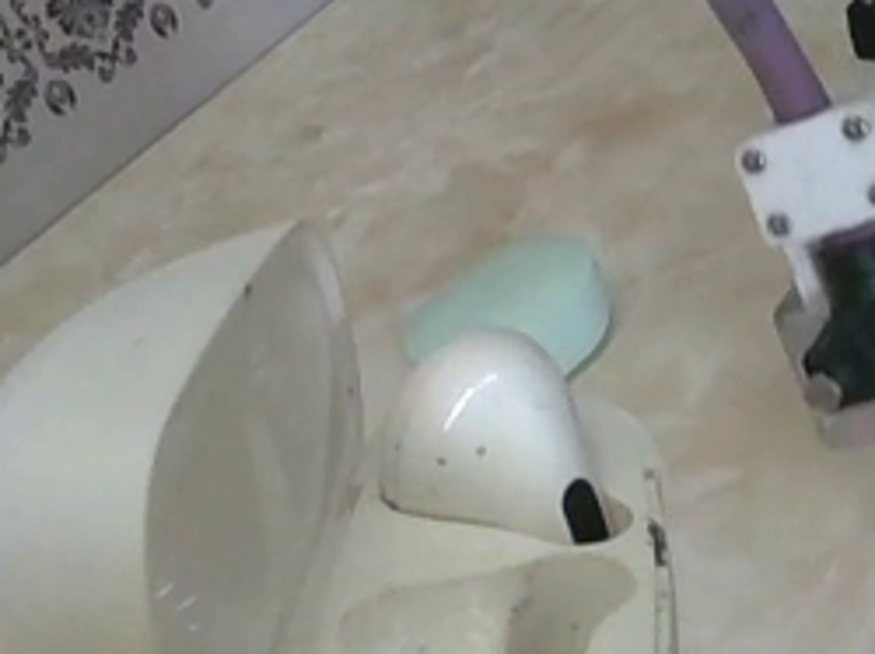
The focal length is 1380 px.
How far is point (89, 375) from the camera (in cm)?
7.3
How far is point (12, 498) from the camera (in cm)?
6.7
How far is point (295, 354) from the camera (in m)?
0.09
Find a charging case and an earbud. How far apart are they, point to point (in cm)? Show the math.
Charging case: pixel (201, 578), depth ≈ 6.7 cm
Earbud: pixel (488, 442), depth ≈ 8.5 cm
Gap across the image ≈ 1.5 cm
Depth gap = 8.5 - 6.7 = 1.8 cm
Total distance = √(gap across the image² + depth gap²) = √(1.5² + 1.8²) = 2.3 cm
